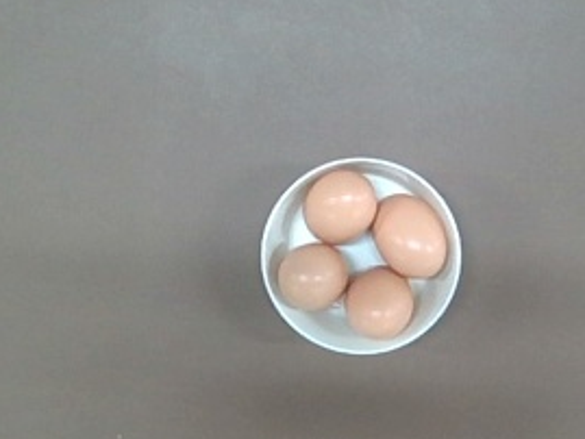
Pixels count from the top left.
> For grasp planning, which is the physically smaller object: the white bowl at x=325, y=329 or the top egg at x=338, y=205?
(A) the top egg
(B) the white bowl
A
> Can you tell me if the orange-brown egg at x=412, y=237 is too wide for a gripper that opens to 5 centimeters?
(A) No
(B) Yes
A
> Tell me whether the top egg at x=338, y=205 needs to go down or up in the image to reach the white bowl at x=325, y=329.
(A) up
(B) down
B
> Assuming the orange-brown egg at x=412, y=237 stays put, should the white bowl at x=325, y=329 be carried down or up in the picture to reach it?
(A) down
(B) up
B
